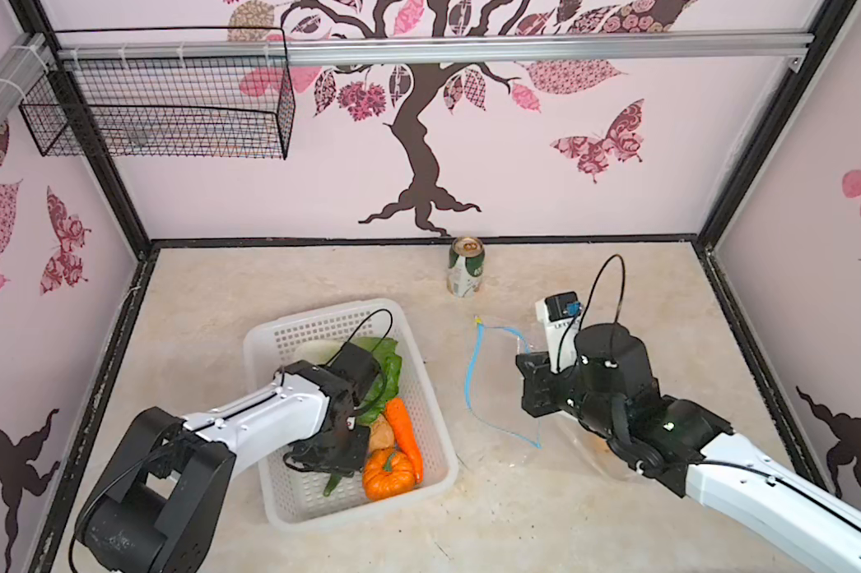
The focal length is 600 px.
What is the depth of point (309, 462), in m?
0.82
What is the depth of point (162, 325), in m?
1.12
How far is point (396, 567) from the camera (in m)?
0.84
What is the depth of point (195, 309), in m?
1.14
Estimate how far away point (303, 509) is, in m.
0.90
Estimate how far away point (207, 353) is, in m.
1.08
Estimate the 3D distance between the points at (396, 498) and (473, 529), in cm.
15.6
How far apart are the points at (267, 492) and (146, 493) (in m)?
0.32
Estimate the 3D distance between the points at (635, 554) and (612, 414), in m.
0.37
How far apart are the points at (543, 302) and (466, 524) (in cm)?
37.4
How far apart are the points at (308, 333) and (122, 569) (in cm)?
55.7
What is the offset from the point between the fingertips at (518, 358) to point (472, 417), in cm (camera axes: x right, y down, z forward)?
-6.1, 8.2, 1.3
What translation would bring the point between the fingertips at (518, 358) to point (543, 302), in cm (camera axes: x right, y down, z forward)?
1.2, -7.8, -9.6
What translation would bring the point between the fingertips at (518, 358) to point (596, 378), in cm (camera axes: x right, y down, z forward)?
4.2, 0.0, -20.0
